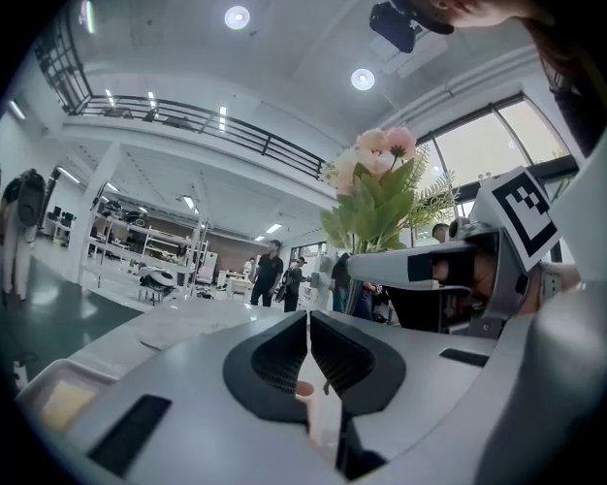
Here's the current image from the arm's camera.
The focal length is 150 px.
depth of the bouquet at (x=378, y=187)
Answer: It's roughly 13 cm from the lens.
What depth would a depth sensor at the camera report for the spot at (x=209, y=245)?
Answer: The depth is 516 cm.
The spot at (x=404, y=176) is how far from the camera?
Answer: The spot at (x=404, y=176) sits about 12 cm away.
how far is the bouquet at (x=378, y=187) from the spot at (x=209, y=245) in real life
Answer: I'd say 625 cm.
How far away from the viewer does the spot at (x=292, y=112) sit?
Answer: About 298 cm.
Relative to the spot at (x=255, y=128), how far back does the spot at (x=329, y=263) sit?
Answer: Roughly 110 cm farther from the camera.
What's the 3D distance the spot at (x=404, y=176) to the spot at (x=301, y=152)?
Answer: 346 cm or so.
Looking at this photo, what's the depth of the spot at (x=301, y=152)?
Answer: It's 298 cm away.
